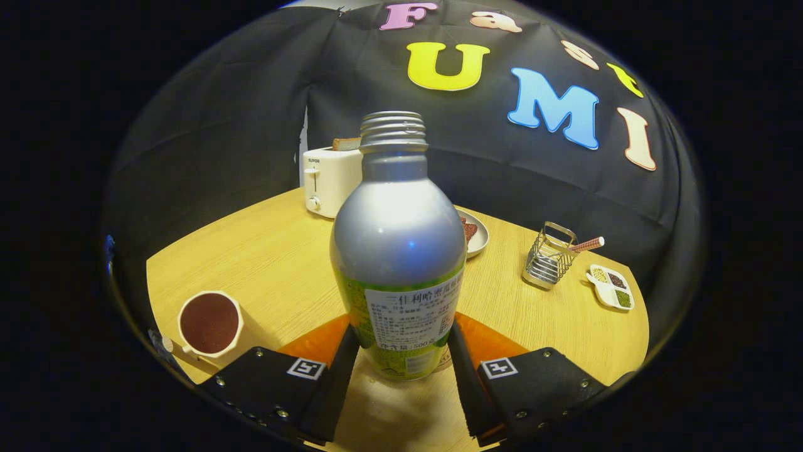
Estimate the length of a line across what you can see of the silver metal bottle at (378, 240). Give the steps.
Actual span ≈ 5.7 cm
Edge pixels: (331, 232), (465, 257)
Span in the image = √((465 − 331)² + (257 − 232)²) = 136 px
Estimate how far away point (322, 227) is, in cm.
40.5
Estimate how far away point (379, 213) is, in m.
0.073
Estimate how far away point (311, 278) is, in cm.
28.7
